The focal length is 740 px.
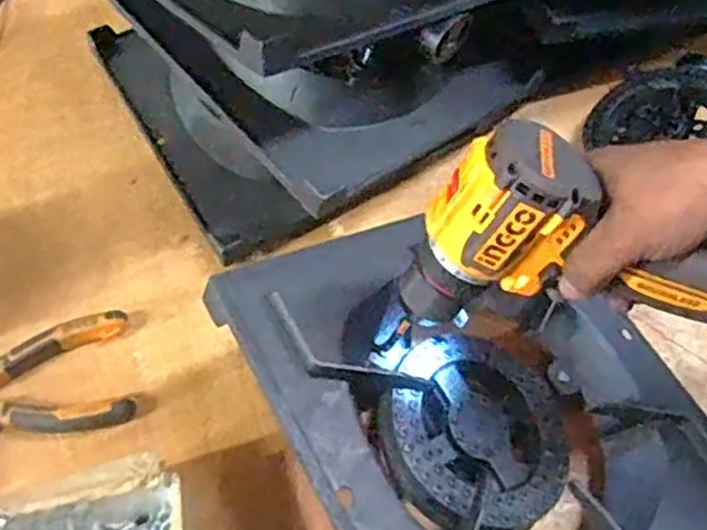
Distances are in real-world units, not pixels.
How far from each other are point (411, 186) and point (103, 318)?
28.0cm

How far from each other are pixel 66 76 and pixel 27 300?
244 mm

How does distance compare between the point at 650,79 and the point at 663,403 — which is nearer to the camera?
the point at 663,403

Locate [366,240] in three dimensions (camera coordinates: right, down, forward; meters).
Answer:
(0.010, -0.020, 0.523)

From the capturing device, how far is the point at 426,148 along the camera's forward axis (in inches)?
24.53

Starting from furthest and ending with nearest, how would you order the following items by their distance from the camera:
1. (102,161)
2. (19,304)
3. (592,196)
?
(102,161) > (19,304) > (592,196)

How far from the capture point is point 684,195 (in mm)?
361

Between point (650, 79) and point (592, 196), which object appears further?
point (650, 79)

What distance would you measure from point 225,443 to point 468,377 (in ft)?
0.592

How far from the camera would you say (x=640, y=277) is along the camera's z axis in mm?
402

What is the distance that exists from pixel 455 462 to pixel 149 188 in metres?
0.358

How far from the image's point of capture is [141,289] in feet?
2.055

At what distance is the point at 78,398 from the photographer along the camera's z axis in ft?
1.896

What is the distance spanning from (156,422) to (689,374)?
41.3 centimetres

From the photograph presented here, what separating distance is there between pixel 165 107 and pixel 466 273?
0.412m

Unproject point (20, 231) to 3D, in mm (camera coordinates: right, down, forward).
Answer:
(-283, -32, 649)

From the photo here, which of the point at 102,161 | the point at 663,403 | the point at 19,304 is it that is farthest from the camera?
the point at 102,161

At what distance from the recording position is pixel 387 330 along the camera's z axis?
51.5cm

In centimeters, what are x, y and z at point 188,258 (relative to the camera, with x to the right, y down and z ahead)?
(-13.9, -0.9, 63.8)

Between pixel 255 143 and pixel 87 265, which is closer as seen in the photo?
pixel 255 143

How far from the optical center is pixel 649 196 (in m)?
0.366

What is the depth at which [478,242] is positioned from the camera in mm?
392

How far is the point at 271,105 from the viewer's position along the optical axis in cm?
57.3
